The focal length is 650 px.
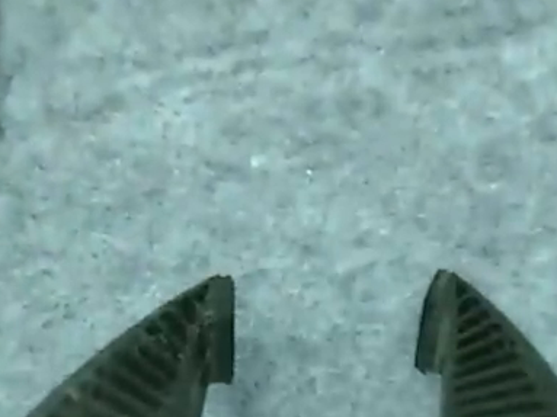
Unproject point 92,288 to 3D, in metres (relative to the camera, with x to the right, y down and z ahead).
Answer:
(-0.038, 0.016, 0.135)

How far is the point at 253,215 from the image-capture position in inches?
5.21

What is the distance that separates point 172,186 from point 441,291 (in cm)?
5.7

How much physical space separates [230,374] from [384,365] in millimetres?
31

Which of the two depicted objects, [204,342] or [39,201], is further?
[39,201]

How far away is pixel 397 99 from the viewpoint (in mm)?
131

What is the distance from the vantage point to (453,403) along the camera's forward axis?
93 mm

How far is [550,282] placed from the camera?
0.128 m

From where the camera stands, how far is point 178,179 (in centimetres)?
13.4

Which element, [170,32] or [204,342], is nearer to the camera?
[204,342]

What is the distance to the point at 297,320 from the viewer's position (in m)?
0.131

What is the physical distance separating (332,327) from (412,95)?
0.049 meters

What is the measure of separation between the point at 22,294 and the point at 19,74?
0.148 ft

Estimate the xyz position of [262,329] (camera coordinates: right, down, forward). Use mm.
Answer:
(-3, 24, 132)

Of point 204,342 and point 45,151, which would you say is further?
point 45,151

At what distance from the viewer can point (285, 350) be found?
131mm

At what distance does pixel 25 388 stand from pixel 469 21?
11.6 centimetres

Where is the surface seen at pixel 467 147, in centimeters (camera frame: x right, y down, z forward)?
(3.8, -1.2, 13.0)

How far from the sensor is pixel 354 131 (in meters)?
0.131

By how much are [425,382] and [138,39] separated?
90 millimetres

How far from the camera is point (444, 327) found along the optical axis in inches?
4.34
